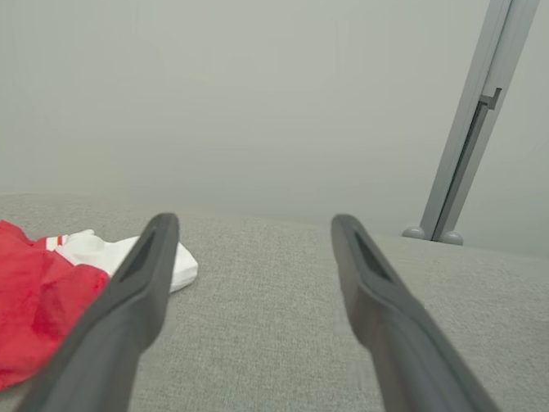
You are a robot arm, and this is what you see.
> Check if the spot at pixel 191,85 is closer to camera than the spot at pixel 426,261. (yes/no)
no
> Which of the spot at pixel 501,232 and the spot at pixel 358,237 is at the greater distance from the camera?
spot at pixel 501,232
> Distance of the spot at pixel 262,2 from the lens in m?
0.603
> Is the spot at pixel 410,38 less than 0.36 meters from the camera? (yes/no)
no
